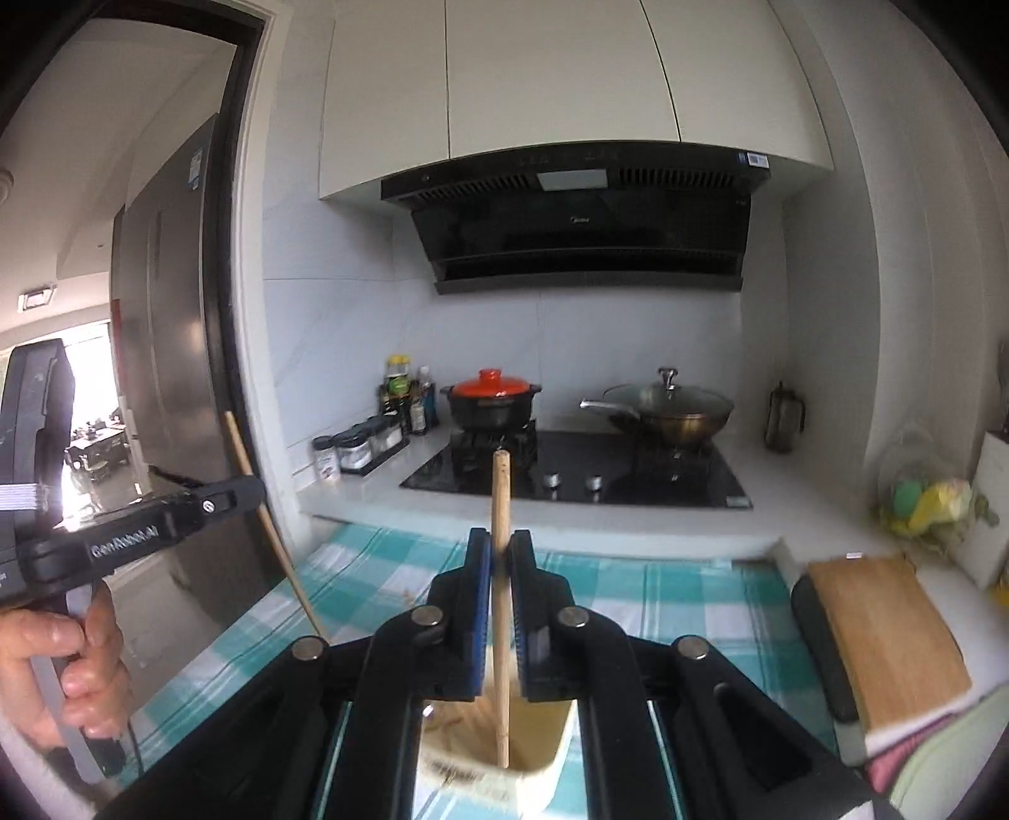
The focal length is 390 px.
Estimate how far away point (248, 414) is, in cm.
72.2
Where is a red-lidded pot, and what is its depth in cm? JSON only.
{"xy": [489, 402], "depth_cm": 88.5}
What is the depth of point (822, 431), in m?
0.707
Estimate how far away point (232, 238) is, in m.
0.603
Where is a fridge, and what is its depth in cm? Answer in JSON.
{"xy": [222, 573], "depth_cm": 105.2}
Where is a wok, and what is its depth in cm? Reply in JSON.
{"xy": [667, 411], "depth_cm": 72.7}
